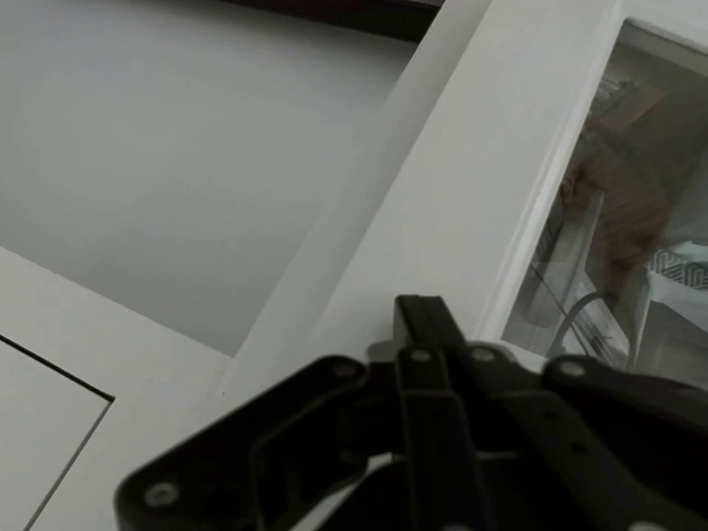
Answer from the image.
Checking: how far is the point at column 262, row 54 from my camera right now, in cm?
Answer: ~80 centimeters
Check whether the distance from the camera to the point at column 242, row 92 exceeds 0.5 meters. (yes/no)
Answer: yes
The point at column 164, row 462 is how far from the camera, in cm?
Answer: ~9 centimeters
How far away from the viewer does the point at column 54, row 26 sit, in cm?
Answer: ~88 centimeters
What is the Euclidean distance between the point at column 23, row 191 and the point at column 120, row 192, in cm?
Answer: ~16 centimeters
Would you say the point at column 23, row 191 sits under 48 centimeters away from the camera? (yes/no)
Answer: no
